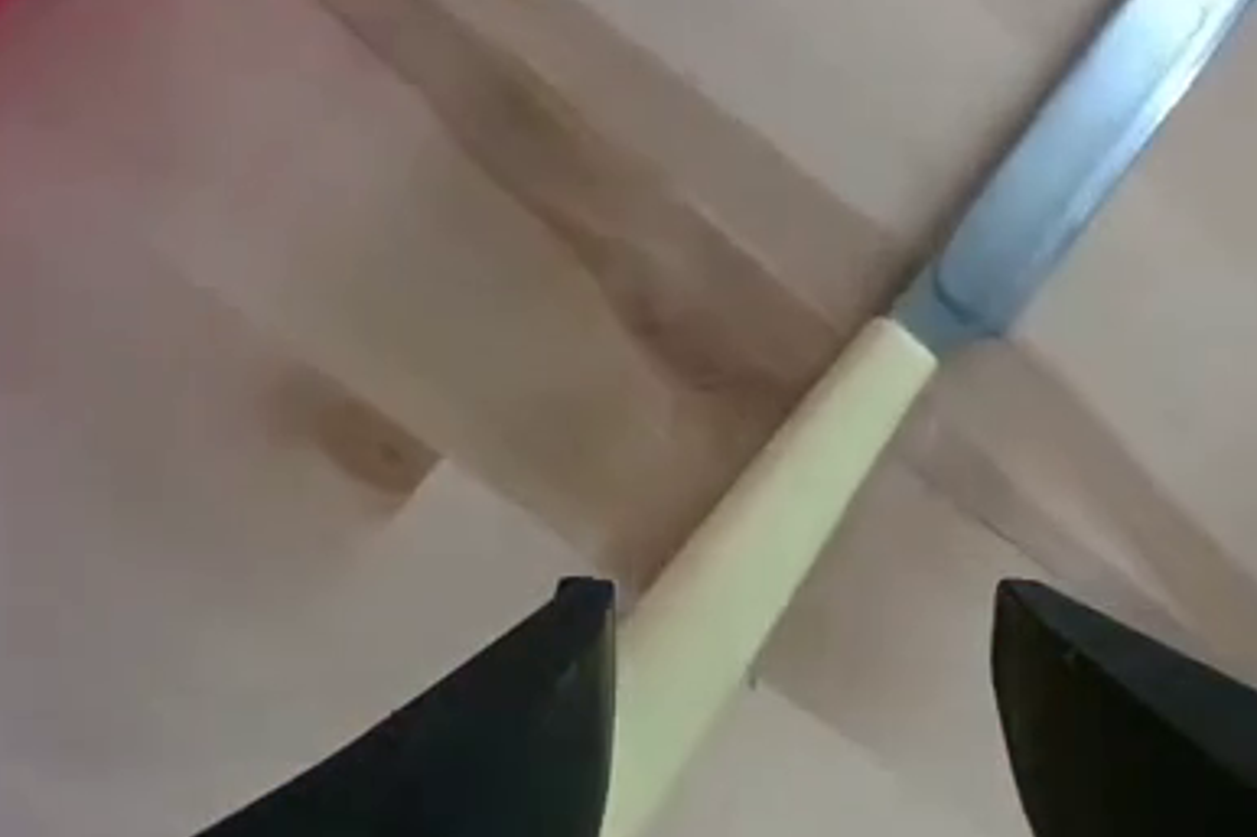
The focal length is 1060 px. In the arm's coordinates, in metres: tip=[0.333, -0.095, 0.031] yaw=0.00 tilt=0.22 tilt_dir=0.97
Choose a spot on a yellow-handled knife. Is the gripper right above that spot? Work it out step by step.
Yellow-handled knife: pixel (770, 529)
Going straight down, the gripper lands at: (778, 550)
Offset right in the image ≈ 0.000 m
Offset up in the image ≈ 0.003 m
Image right, in the arm's axes = (cos(yaw), sin(yaw)) = (cos(0.00), sin(0.00)) = (1.000, 0.000)
Image up, in the arm's axes = (-sin(yaw), cos(yaw)) = (0.000, 1.000)
Move = offset right * image right + offset up * image up = 0.000 * (1.000, 0.000) + 0.003 * (0.000, 1.000) = (0.000, 0.003) m
Goal = tip + move = (0.333, -0.095) + (0.000, 0.003) = (0.333, -0.092) m
Distance to move = sqrt(0.000^2 + 0.003^2) = 0.003 m
Lined up (within 0.02 m)? 0.003 < 0.02, so yes
